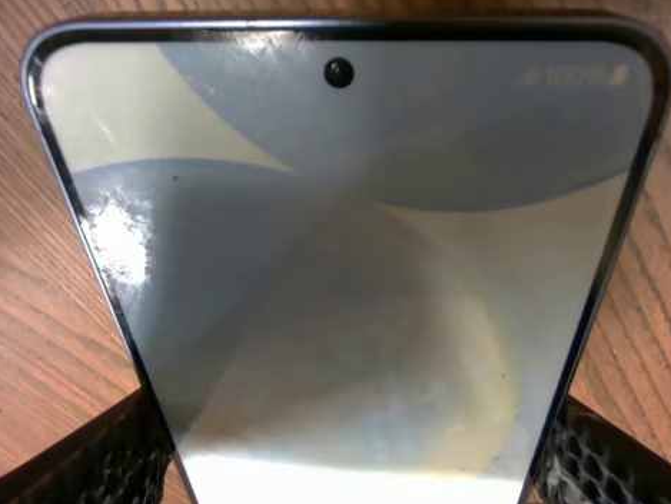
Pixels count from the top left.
- farther target (point x=361, y=106, point x=196, y=351): Point x=196, y=351
- more distant of point x=120, y=275 / point x=557, y=43: Point x=120, y=275
- measured depth of point x=462, y=236: 6.4 cm
- point x=621, y=128 distance from point x=241, y=338: 6.3 cm
- more distant: point x=241, y=338 or point x=621, y=128: Point x=241, y=338
